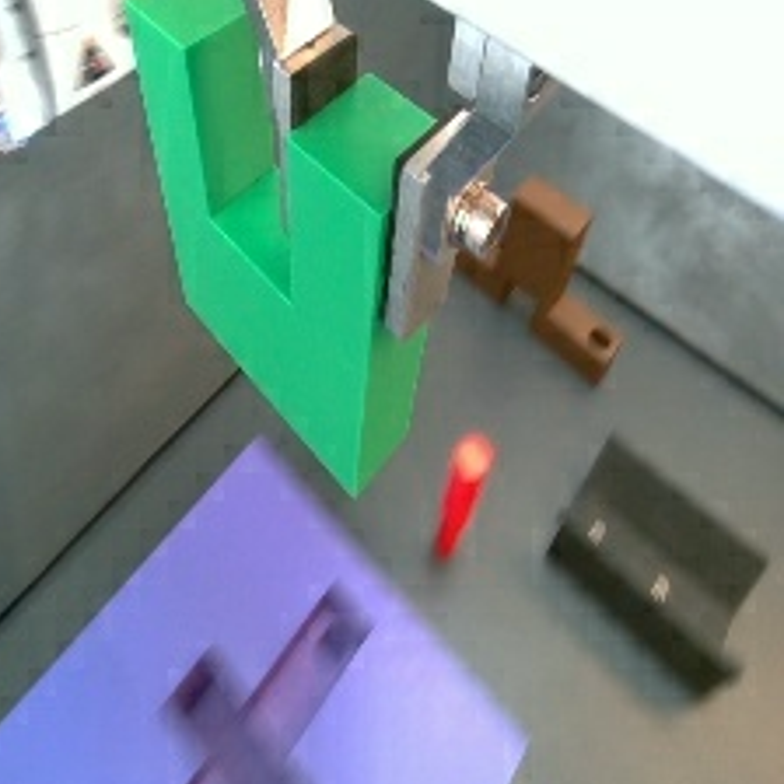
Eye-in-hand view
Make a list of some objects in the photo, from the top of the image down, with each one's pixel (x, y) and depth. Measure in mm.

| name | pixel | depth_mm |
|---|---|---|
| brown plastic block | [540, 246] | 475 |
| brown plastic block | [484, 274] | 541 |
| brown plastic block | [575, 330] | 493 |
| red peg | [474, 456] | 349 |
| black plastic bracket | [666, 568] | 414 |

